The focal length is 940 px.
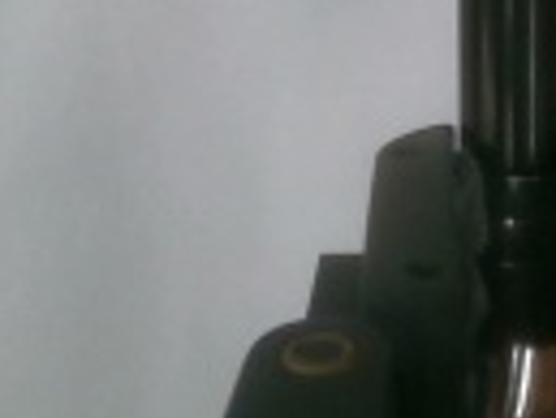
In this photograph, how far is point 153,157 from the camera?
7.78 inches

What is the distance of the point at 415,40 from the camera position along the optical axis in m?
0.199

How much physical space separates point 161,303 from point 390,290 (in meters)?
0.120

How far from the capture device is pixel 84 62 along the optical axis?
203 mm

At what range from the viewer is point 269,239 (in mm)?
192

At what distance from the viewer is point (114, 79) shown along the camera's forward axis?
20.2 cm

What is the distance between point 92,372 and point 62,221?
0.100 feet

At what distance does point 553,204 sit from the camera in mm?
88

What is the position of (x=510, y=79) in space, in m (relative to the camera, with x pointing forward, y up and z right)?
(0.083, 0.012, 0.021)

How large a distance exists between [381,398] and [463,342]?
11mm

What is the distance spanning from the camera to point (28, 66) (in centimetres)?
20.3

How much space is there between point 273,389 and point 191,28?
14.7 cm

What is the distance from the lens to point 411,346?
7.3 cm

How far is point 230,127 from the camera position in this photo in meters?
0.198

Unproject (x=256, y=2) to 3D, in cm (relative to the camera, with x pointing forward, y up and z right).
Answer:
(20.3, 4.5, -0.4)

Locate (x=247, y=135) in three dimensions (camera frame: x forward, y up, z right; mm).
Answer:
(197, 15, -6)
